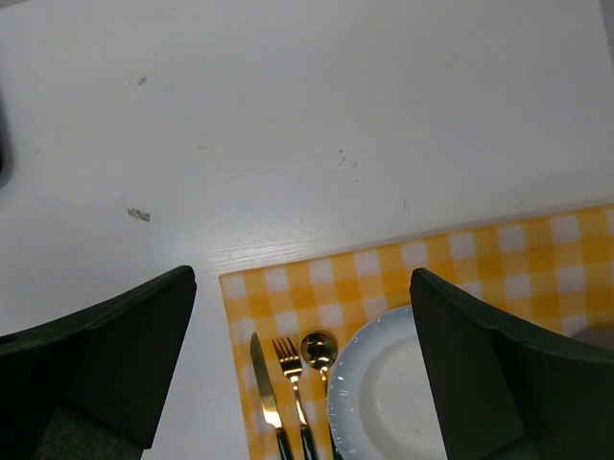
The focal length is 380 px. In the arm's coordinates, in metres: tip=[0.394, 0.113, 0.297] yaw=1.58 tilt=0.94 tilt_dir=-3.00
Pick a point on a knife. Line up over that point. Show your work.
Knife: at (265, 388)
Where the gripper would land: (355, 258)
Error right in the image: about -0.104 m
Error up in the image: about -0.148 m
Image right, in the arm's axes = (cos(yaw), sin(yaw)) = (cos(1.58), sin(1.58)) = (-0.009, 1.000)
Image up, in the arm's axes = (-sin(yaw), cos(yaw)) = (-1.000, -0.009)
Move = error right * image right + error up * image up = -0.104 * (-0.009, 1.000) + (-0.148) * (-1.000, -0.009) = (0.149, -0.103) m
Target = tip + move = (0.394, 0.113) + (0.149, -0.103) = (0.543, 0.010) m
Distance to move = sqrt(0.149^2 + (-0.103)^2) = 0.181 m
Lined up before moving (within 0.02 m)? 0.181 >= 0.02, so no
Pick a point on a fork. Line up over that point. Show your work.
Fork: at (291, 364)
Where the gripper would land: (355, 258)
Error right in the image: about -0.074 m
Error up in the image: about -0.119 m
Image right, in the arm's axes = (cos(yaw), sin(yaw)) = (cos(1.58), sin(1.58)) = (-0.009, 1.000)
Image up, in the arm's axes = (-sin(yaw), cos(yaw)) = (-1.000, -0.009)
Move = error right * image right + error up * image up = -0.074 * (-0.009, 1.000) + (-0.119) * (-1.000, -0.009) = (0.120, -0.073) m
Target = tip + move = (0.394, 0.113) + (0.120, -0.073) = (0.514, 0.040) m
Distance to move = sqrt(0.120^2 + (-0.073)^2) = 0.140 m
Lined up before moving (within 0.02 m)? 0.140 >= 0.02, so no
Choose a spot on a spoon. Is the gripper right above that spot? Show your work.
Spoon: at (318, 347)
Where the gripper would land: (355, 258)
Error right in the image: about -0.041 m
Error up in the image: about -0.097 m
Image right, in the arm's axes = (cos(yaw), sin(yaw)) = (cos(1.58), sin(1.58)) = (-0.009, 1.000)
Image up, in the arm's axes = (-sin(yaw), cos(yaw)) = (-1.000, -0.009)
Move = error right * image right + error up * image up = -0.041 * (-0.009, 1.000) + (-0.097) * (-1.000, -0.009) = (0.097, -0.040) m
Target = tip + move = (0.394, 0.113) + (0.097, -0.040) = (0.491, 0.073) m
Distance to move = sqrt(0.097^2 + (-0.040)^2) = 0.105 m
Lined up (within 0.02 m)? 0.105 >= 0.02, so no
